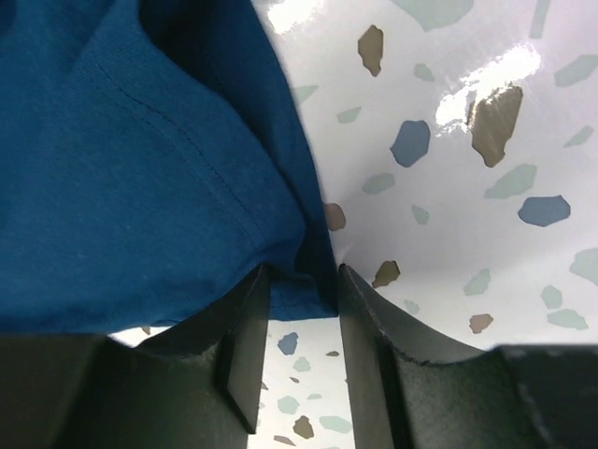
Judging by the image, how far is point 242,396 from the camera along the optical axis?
0.293 feet

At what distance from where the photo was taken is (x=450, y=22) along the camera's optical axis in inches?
4.06

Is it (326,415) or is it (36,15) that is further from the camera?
(326,415)

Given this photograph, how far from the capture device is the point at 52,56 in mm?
116

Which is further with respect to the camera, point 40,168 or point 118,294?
point 118,294

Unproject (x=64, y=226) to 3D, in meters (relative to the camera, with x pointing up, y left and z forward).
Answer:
(0.001, 0.100, 0.151)

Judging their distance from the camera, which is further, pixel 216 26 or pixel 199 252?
pixel 199 252

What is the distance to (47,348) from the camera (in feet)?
0.108

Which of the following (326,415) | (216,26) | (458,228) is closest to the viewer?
(216,26)

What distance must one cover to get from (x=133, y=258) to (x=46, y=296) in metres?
0.058

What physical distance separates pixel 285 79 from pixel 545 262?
11.2 centimetres

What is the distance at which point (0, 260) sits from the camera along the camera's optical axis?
0.165 m

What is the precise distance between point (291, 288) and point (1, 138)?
12.7 cm

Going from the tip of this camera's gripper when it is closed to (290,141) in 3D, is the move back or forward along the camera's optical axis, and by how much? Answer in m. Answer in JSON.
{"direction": "back", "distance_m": 0.023}

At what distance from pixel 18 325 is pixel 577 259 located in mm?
259

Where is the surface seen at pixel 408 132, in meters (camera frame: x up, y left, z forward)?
(0.032, -0.033, 0.120)

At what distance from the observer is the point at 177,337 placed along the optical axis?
0.077 metres

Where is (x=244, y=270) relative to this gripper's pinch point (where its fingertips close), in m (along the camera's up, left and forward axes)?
(0.001, 0.025, 0.004)

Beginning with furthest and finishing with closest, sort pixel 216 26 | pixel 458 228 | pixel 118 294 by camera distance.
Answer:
pixel 118 294, pixel 458 228, pixel 216 26

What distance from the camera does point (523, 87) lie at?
107 mm

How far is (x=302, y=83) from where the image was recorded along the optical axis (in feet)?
0.389

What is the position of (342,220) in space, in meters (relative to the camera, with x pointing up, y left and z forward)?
(0.004, -0.014, 0.139)

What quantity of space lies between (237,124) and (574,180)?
0.363ft

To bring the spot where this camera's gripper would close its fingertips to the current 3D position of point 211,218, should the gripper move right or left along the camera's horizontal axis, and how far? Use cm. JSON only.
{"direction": "left", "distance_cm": 3.5}

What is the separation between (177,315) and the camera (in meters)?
0.173

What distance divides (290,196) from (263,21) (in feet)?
0.186

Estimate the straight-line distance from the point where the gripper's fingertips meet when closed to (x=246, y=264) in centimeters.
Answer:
2.4
